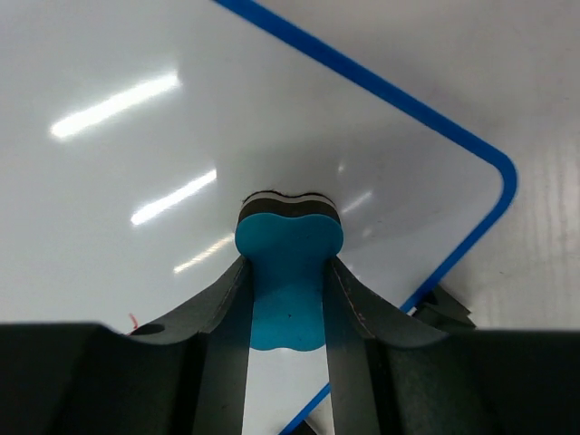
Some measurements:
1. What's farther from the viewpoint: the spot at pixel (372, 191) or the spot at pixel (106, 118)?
The spot at pixel (372, 191).
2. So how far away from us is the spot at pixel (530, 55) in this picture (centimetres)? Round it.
~14 cm.
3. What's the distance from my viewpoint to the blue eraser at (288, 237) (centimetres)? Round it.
~13 cm.
